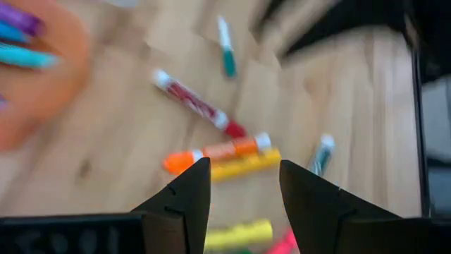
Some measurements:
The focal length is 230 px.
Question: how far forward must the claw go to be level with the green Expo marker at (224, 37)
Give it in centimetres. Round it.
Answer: 23

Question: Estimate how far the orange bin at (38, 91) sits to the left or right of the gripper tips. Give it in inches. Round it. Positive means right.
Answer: -6

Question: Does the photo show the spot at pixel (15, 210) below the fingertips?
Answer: yes

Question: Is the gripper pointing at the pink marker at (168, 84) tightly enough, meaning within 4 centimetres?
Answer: no

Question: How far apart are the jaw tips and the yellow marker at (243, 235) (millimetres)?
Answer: 150

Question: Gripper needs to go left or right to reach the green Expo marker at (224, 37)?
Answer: left

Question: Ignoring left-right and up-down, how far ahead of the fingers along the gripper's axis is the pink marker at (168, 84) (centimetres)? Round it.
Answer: 15

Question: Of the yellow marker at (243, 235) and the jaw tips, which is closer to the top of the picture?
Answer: the jaw tips

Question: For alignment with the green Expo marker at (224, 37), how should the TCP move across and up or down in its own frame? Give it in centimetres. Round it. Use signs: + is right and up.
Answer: (-2, 7)

